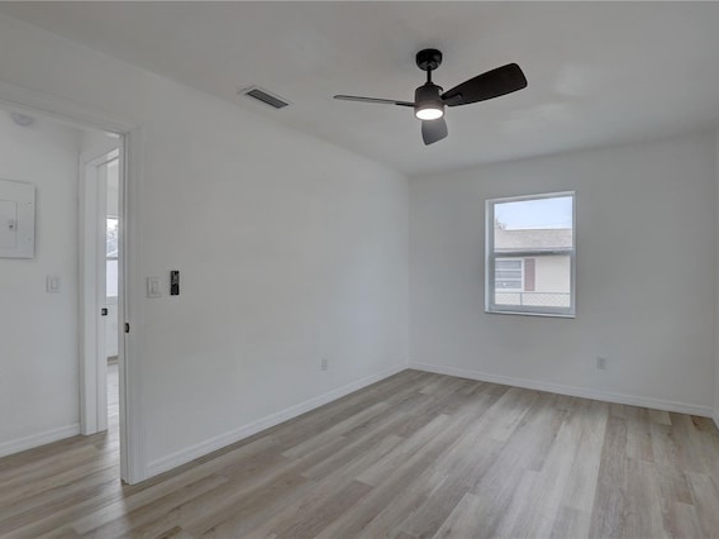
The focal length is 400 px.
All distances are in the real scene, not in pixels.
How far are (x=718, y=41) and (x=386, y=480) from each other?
3.11m

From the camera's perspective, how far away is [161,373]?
2626mm

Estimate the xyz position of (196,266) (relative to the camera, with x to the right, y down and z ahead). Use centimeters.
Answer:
(-113, -2, 284)

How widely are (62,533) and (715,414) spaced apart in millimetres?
4702

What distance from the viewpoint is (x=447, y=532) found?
1.98 metres

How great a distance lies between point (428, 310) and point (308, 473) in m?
2.85

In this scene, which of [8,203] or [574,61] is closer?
[574,61]

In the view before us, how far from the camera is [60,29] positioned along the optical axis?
6.97 ft

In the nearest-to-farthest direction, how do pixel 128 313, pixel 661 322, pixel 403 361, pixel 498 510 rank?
pixel 498 510 → pixel 128 313 → pixel 661 322 → pixel 403 361

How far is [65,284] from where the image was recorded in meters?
3.20

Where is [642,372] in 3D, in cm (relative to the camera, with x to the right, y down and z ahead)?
(270, 98, 367)

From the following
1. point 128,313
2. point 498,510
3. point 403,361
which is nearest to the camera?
point 498,510

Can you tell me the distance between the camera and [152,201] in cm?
260

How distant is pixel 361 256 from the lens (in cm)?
439

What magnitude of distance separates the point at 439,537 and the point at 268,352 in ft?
6.29

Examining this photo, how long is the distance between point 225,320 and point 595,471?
2.74 m

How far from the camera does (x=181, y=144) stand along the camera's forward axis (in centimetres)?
276

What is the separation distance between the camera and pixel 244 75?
2.57 meters

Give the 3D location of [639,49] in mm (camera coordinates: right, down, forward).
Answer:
(1558, -1219, 2133)

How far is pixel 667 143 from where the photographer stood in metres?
3.54

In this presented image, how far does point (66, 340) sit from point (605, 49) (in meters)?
4.19

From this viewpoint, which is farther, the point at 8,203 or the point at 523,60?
the point at 8,203
